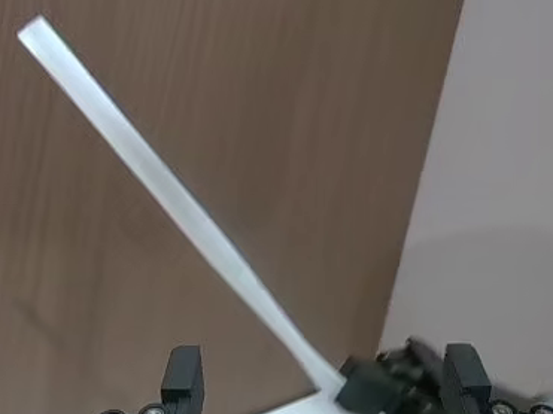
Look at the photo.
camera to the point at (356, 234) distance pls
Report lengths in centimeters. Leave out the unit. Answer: 66.8
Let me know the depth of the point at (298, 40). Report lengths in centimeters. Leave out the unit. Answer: 50.5
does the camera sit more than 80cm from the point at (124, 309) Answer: no
